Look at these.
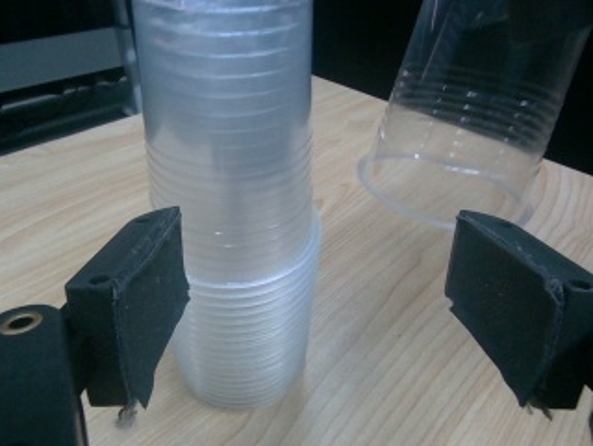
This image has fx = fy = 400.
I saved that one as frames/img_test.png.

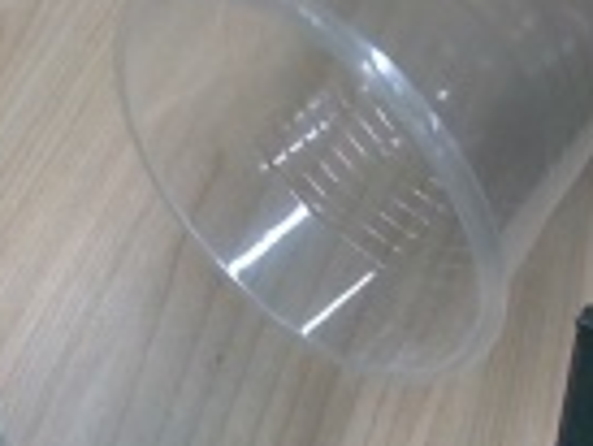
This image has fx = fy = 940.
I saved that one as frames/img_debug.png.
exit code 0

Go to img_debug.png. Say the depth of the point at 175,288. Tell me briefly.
It's 24.3 cm away.
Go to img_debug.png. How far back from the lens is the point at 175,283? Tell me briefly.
The point at 175,283 sits about 24.3 cm away.
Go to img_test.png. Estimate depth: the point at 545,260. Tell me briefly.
It's roughly 7.8 cm from the lens.
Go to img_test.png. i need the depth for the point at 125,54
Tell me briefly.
About 151.0 cm.
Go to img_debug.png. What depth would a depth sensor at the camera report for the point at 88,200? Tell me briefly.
26.2 cm or so.
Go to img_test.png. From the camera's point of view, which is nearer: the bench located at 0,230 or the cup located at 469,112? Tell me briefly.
The cup is in front.
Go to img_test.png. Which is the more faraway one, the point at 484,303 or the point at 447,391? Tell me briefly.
The point at 447,391 is more distant.
